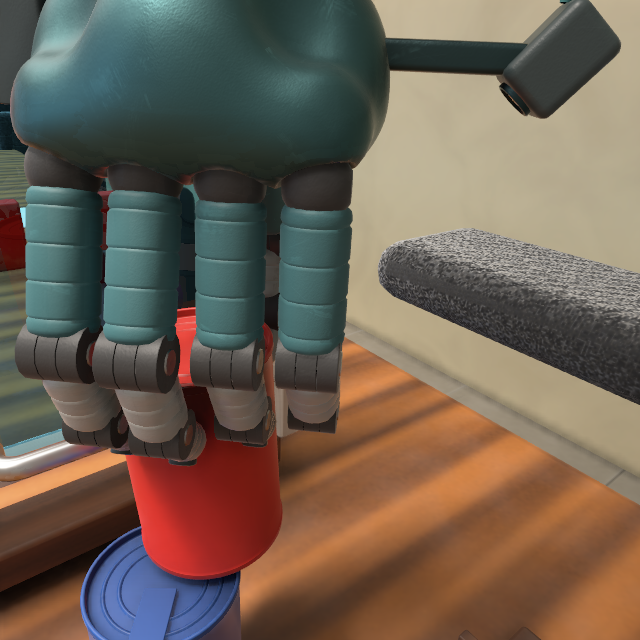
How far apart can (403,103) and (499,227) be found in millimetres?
617

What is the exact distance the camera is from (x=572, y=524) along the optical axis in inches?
15.84

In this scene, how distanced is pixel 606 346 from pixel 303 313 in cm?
50.7

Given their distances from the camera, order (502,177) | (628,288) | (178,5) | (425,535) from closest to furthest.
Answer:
(178,5)
(425,535)
(628,288)
(502,177)

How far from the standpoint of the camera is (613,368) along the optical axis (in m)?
0.54

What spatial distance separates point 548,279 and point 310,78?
0.60 metres

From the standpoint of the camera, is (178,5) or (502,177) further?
(502,177)

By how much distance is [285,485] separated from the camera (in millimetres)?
428

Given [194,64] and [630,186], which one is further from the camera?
[630,186]

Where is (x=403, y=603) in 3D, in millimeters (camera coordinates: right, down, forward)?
(53, 181, 335)

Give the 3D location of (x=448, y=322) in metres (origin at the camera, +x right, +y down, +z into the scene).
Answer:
(0.503, 0.010, 2.055)

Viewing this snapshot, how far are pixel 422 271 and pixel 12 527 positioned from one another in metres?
0.55

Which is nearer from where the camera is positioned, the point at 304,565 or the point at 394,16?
the point at 304,565

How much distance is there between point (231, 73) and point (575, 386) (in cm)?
181.4

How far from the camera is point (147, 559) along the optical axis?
244mm

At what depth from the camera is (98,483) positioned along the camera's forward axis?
0.36 metres

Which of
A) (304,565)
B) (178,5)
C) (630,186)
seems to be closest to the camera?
(178,5)

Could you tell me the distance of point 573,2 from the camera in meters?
0.13

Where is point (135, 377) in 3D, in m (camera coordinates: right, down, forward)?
(-0.048, 0.015, 0.137)

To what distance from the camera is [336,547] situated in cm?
37.3

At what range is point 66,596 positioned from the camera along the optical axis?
0.33 metres

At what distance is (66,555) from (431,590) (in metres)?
0.24

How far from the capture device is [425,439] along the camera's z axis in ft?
1.61
